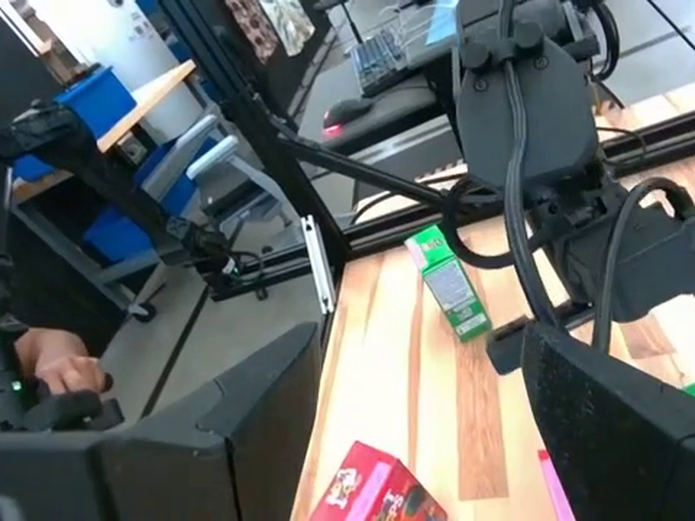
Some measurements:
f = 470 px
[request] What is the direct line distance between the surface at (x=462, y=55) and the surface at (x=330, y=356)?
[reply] Approximately 0.501 m
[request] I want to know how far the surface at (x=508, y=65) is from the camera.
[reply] Approximately 0.198 m
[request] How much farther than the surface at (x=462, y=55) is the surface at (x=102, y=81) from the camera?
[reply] Approximately 2.294 m
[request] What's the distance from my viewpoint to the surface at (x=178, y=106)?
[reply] Approximately 3.612 m
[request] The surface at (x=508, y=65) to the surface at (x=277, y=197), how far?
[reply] Approximately 2.112 m
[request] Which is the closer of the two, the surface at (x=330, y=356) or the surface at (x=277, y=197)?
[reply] The surface at (x=330, y=356)
